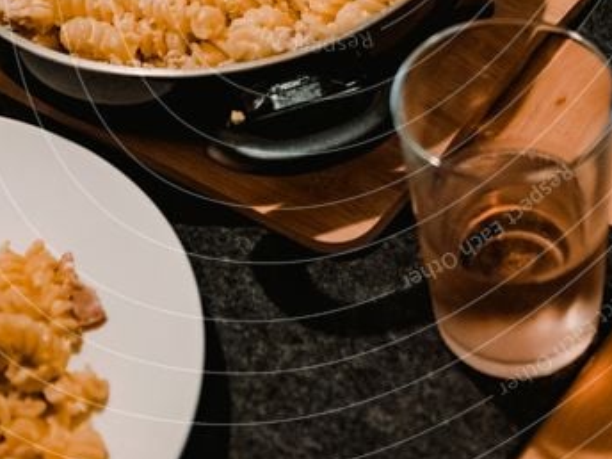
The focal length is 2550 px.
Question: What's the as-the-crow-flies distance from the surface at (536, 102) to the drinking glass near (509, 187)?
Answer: 0.042 m.

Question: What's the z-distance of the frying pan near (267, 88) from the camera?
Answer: 0.965 m.

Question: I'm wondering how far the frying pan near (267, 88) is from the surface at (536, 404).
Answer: 0.154 m.

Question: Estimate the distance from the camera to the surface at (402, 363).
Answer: 0.954 m.

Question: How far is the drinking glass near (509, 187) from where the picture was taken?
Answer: 0.962 m.

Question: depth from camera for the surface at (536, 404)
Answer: 0.936 m.

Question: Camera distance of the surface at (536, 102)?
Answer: 0.989 m.

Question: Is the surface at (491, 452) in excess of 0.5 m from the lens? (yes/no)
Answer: Yes.

